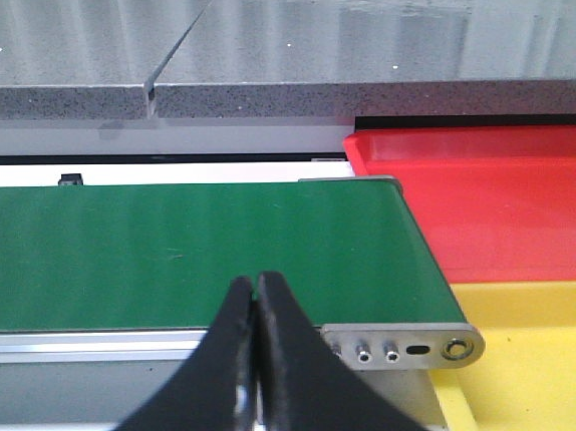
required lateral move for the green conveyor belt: left
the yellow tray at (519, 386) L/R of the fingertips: right
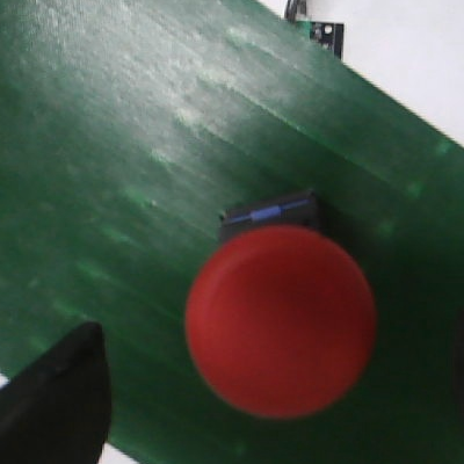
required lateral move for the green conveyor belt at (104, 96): left
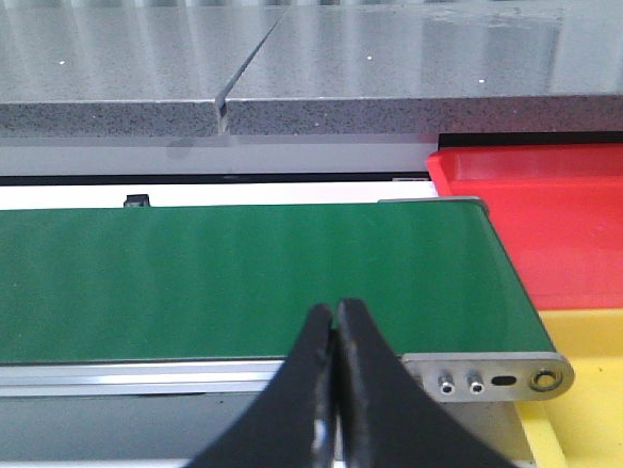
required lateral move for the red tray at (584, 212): right
